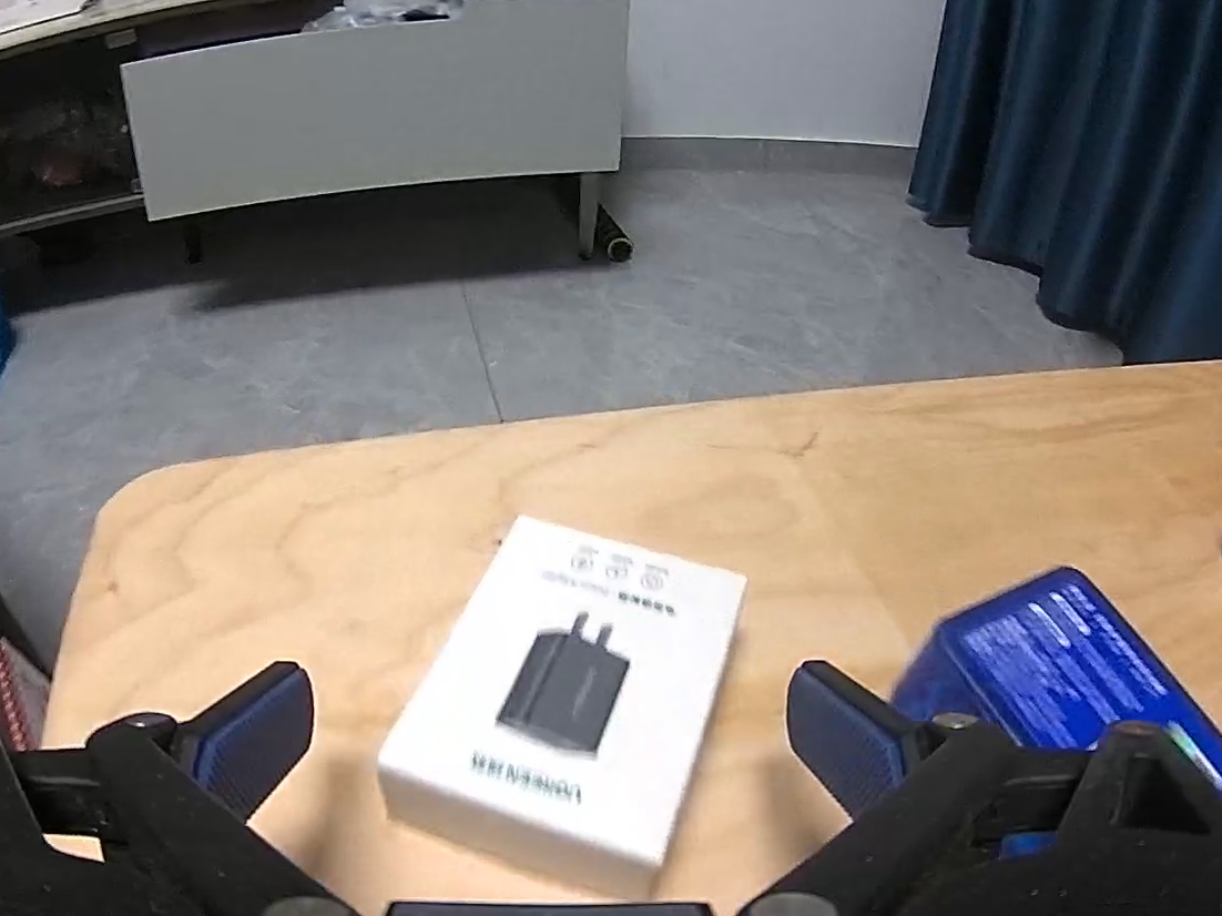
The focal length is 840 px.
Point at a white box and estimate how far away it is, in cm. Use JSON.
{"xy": [516, 754], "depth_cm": 13.9}
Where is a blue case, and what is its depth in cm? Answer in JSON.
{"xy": [1040, 659], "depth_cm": 14.8}
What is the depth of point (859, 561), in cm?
21.1
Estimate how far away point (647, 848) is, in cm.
12.8
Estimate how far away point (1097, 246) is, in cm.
98.0
